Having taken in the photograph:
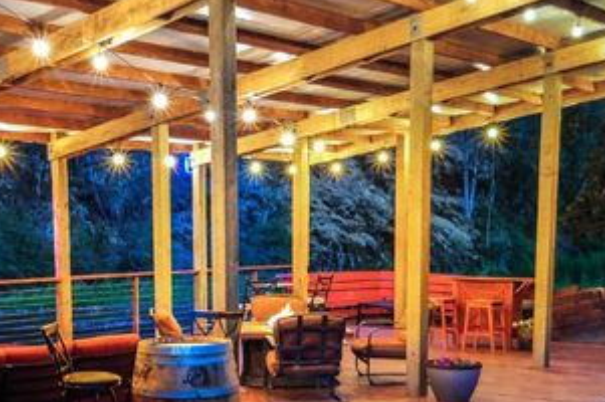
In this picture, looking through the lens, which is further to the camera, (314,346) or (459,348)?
(459,348)

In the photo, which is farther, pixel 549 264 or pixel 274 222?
pixel 274 222

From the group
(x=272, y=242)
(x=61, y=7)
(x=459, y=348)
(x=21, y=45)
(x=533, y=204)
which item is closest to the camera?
(x=61, y=7)

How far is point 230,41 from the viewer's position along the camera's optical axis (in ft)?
16.4

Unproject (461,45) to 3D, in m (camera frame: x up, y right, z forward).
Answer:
(1.68, 1.70, 8.26)

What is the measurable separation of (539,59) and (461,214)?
14.8 meters

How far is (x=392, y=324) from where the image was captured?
11965 millimetres

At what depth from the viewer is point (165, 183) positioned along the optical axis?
9.06 metres

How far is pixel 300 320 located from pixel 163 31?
9.70 ft

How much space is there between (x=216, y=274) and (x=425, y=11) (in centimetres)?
300

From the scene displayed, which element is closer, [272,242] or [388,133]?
[388,133]

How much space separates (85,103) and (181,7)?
15.3 feet

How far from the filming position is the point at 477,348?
30.6ft

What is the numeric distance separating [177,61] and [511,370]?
15.1 ft

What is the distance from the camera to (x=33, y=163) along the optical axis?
2119cm

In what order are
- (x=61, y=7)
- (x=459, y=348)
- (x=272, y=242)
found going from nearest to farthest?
(x=61, y=7) → (x=459, y=348) → (x=272, y=242)

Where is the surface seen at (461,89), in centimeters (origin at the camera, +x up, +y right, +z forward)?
(134, 189, 922)

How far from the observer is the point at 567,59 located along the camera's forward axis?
8.07 meters

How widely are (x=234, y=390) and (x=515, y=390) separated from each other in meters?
3.52

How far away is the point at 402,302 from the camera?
11450 mm

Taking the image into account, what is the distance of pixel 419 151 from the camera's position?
653cm

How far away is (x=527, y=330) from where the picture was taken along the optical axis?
9542mm

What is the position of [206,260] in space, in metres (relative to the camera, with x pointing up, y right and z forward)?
(-0.88, -1.44, 11.31)
